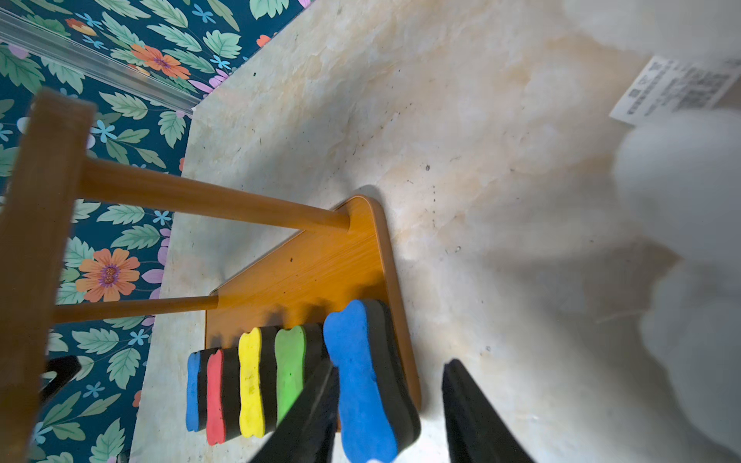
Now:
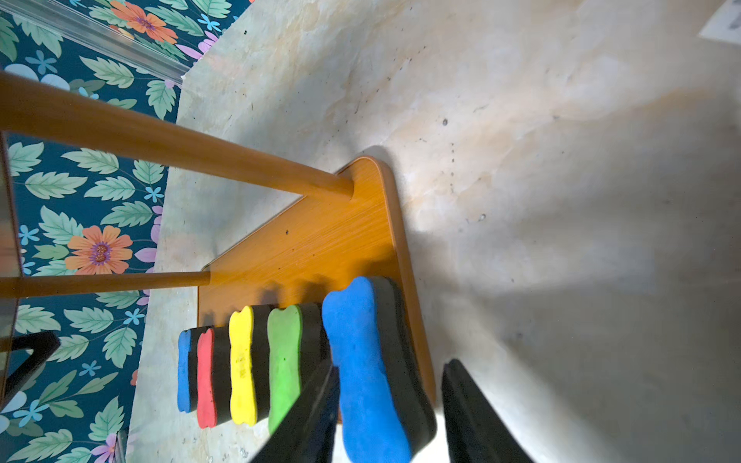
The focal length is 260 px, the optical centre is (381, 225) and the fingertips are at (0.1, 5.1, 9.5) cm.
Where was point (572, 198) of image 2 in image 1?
[525, 235]
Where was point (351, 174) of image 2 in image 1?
[347, 210]
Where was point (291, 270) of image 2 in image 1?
[295, 294]
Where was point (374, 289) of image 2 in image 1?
[367, 310]
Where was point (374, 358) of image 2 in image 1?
[367, 369]
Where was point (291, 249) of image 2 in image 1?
[295, 274]
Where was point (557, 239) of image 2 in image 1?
[516, 268]
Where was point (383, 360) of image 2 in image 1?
[375, 370]
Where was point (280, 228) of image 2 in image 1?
[285, 256]
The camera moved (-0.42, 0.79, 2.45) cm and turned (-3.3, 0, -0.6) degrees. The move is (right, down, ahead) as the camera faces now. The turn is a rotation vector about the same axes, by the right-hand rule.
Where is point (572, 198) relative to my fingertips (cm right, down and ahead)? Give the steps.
In image 1: (525, 235)
Lens distortion: small
Corrected for the turn = (525, 235) rotated by (3.3, 0, 0.6) degrees = (525, 222)
Shift in x = 525 − 572 = -47 px
Pixels from centre = 525 − 381 = 144 px
Depth = (focal length × move right − pixels from centre × move ahead) ÷ shift = (260 × (-0.42) − 144 × 2.45) ÷ (-47) = (-109.2 − 352.8) ÷ (-47) = -462 ÷ (-47) = 9.8 cm
Right of the camera = (x − centre x) × depth ÷ focal length = (572 − 381) × 9.8 ÷ 260 = 7.2 cm
Down from the camera = (y − centre y) × depth ÷ focal length = (198 − 225) × 9.8 ÷ 260 = -1.0 cm
From the fingertips = (right, down, depth) − fingertips = (7.2, -1.0, 9.8) − (0.1, 5.1, 9.5) = (7.1, -6.1, 0.3) cm
Would the fingertips close on that exact spot? no
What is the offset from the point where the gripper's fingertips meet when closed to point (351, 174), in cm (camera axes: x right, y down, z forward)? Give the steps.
In image 1: (347, 210)
Lens distortion: small, but non-square pixels can throw off triangulation
Depth ≈ 16.4 cm
Right of the camera ≈ -1.9 cm
Down from the camera ≈ -3.0 cm
From the fingertips = (right, down, depth) − fingertips = (-1.9, -3.0, 16.4) − (0.1, 5.1, 9.5) = (-2.0, -8.1, 6.9) cm
Would the fingertips close on that exact spot? no
